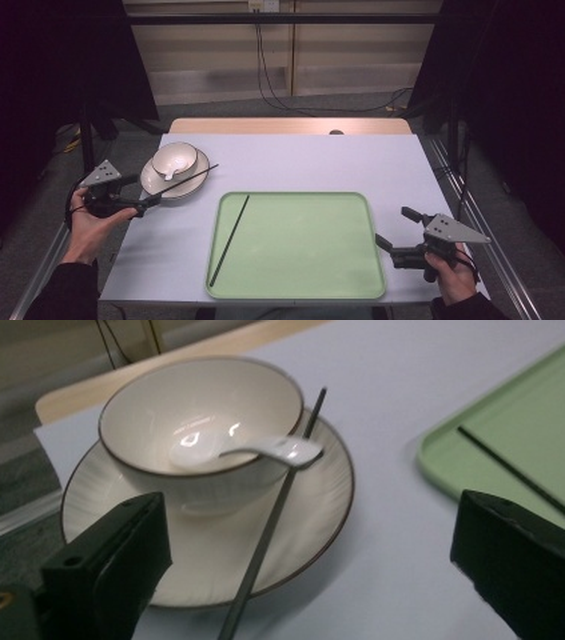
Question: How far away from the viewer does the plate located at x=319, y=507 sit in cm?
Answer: around 21.4 cm

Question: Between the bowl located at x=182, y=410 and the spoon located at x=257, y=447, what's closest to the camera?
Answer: the spoon

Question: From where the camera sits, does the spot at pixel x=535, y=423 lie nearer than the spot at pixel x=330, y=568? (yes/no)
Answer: no

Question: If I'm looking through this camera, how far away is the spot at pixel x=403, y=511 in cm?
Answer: around 22.8 cm

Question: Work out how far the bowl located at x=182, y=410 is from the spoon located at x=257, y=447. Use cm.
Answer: around 9.6 cm

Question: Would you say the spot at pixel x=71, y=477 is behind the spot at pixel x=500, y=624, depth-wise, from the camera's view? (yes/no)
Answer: yes

